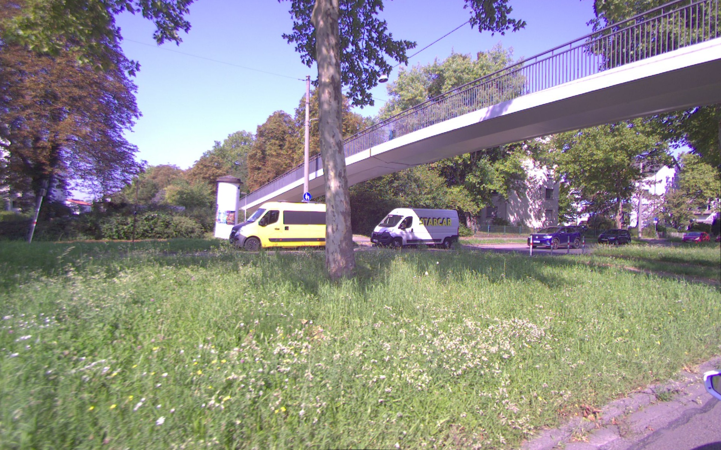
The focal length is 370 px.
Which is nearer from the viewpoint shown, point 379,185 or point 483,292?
point 483,292

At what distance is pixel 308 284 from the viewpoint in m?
5.08

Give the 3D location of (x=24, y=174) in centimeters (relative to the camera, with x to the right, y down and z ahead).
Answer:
(-1941, -293, 2117)

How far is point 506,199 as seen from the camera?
4101 centimetres

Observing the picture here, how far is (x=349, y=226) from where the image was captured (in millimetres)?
5777

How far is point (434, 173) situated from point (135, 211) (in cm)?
2374

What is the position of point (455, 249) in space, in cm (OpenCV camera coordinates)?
(302, 69, 1213)

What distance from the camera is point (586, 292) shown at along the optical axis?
5.52m

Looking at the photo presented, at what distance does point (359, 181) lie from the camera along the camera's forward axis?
3257cm

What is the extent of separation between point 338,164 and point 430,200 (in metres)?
27.7

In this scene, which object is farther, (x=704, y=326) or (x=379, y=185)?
(x=379, y=185)

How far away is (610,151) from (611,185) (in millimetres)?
13446

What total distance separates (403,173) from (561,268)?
23.9 metres

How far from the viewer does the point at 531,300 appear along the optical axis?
210 inches

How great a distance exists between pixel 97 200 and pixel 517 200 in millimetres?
43762

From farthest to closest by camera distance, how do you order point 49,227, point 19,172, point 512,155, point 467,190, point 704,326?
point 467,190
point 512,155
point 19,172
point 49,227
point 704,326

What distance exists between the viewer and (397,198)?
2935 cm

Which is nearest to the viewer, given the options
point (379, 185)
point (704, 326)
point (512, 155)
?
point (704, 326)

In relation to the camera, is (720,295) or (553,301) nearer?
(553,301)

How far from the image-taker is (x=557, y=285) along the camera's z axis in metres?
6.28

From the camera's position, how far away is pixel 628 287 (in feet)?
21.5

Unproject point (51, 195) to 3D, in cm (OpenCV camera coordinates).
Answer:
(-1773, -178, 2102)

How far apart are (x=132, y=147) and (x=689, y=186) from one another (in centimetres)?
8233
